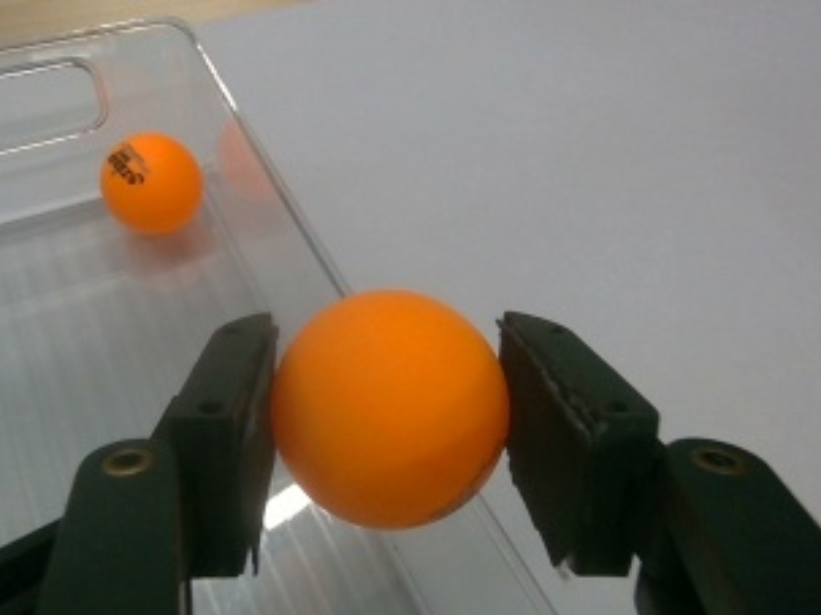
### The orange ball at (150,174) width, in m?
I'd put it at 0.037m.

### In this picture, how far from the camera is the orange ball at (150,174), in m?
Estimated at 0.221m.

